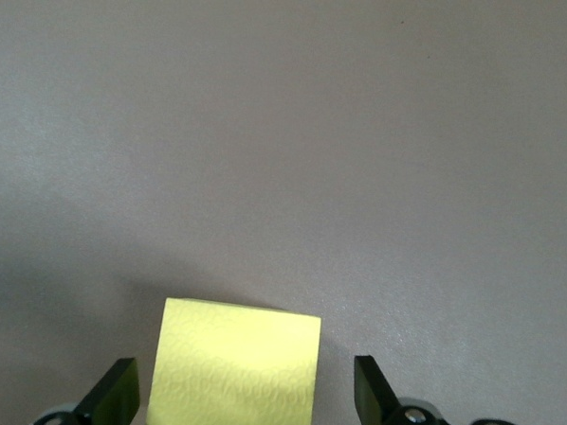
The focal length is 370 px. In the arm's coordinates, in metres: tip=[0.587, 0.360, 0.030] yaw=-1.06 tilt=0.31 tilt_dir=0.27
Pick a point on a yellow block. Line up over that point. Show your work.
Yellow block: at (234, 374)
Going straight down, the gripper lands at: (247, 361)
Gap right in the picture: about -0.005 m
Gap up in the picture: about 0.001 m
Picture right, in the arm's axes = (cos(yaw), sin(yaw)) = (cos(-1.06), sin(-1.06)) = (0.489, -0.872)
Picture up, in the arm's axes = (-sin(yaw), cos(yaw)) = (0.872, 0.489)
Move = gap right * picture right + gap up * picture up = -0.005 * (0.489, -0.872) + 0.001 * (0.872, 0.489) = (-0.002, 0.005) m
New position = tip + move = (0.587, 0.360) + (-0.002, 0.005) = (0.585, 0.365) m
Length of the move = sqrt((-0.002)^2 + 0.005^2) = 0.005 m
Lined up to begin with (within 0.02 m)? 0.005 < 0.02, so yes
